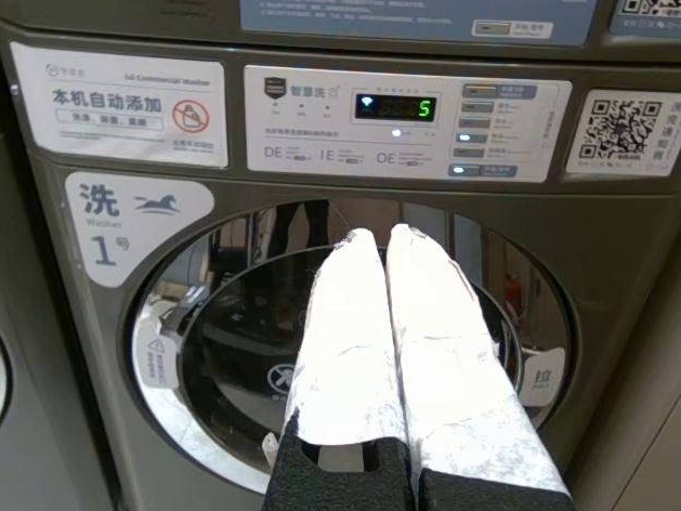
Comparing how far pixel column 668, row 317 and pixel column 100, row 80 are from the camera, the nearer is pixel column 100, row 80.
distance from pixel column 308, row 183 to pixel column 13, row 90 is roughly 28.5 cm
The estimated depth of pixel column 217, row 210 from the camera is 69.5 cm.
